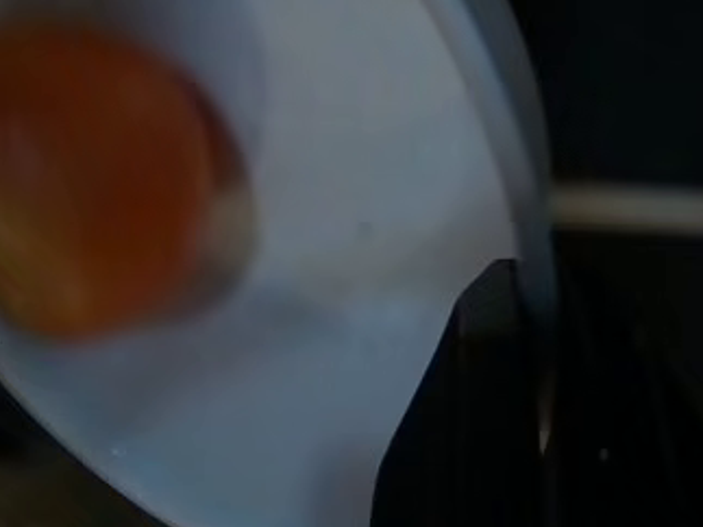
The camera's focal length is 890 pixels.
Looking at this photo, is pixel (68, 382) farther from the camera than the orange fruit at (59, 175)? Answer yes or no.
yes

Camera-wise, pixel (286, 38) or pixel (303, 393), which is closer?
pixel (286, 38)

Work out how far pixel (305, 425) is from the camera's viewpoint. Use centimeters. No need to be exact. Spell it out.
sixteen centimetres

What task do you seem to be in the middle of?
I seem to be handling a pale round dish or picking up or placing the item in it.

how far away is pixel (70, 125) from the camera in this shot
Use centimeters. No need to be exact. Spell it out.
fifteen centimetres

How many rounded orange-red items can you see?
Just one

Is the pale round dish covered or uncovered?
The dish is uncovered, with its inside in plain view.

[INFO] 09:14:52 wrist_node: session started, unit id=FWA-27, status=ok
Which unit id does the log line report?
FWA-27

